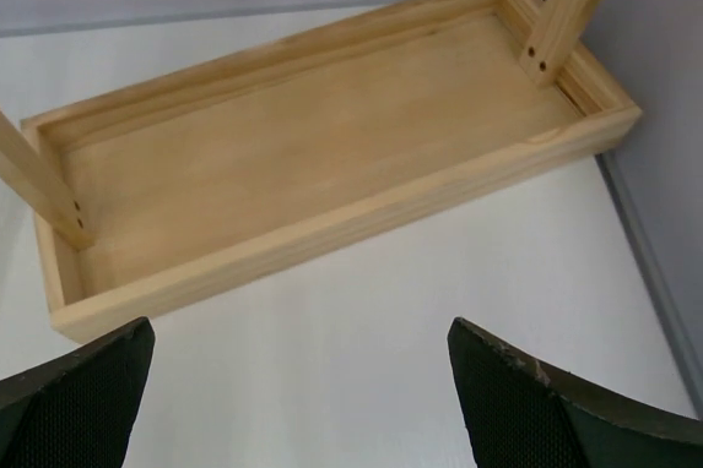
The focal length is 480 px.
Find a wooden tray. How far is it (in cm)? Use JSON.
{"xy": [218, 173], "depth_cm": 50.1}
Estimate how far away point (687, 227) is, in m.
0.437
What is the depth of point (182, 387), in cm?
41.2
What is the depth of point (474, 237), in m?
0.461
